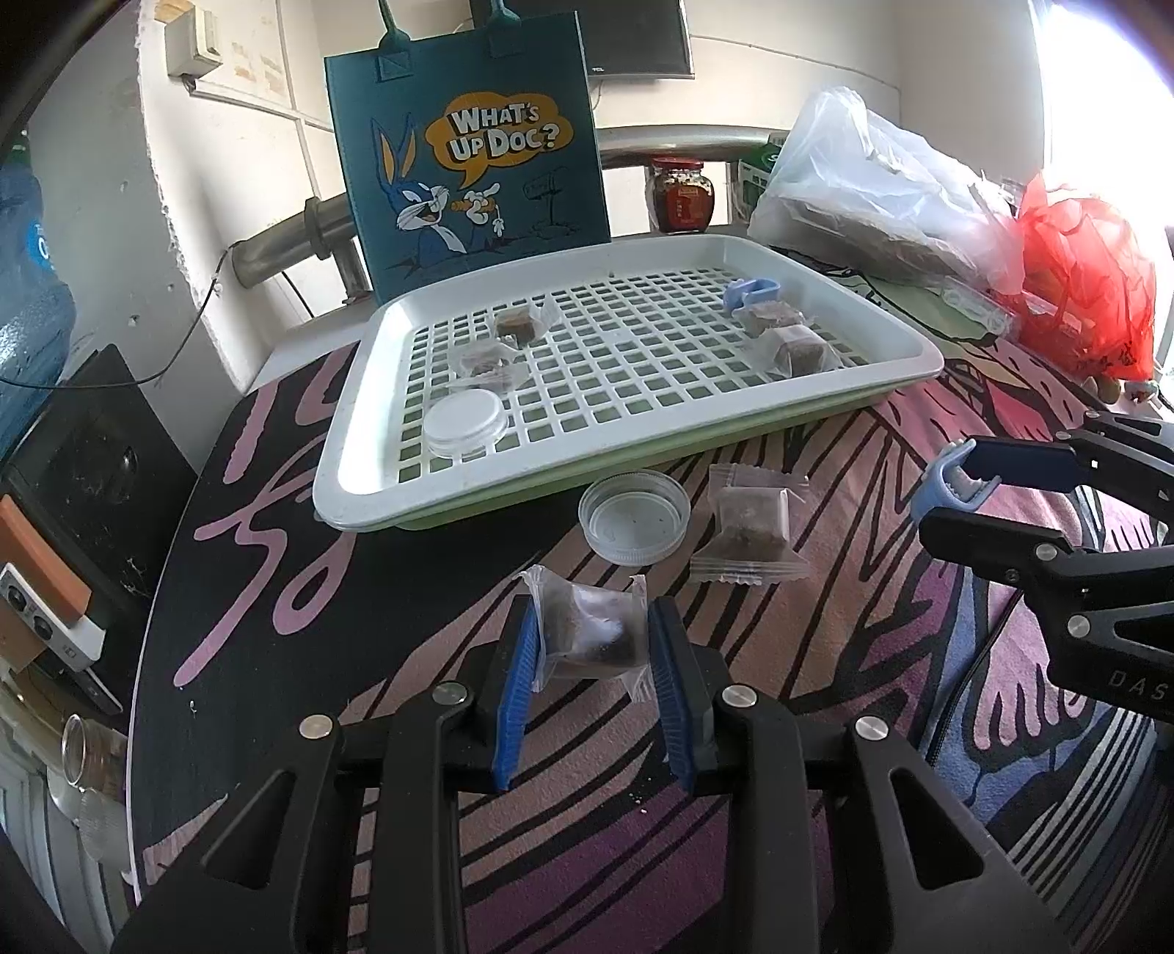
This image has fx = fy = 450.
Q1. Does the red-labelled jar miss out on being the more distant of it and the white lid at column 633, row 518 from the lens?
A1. no

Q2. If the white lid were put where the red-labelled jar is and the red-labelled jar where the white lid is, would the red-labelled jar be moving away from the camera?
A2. no

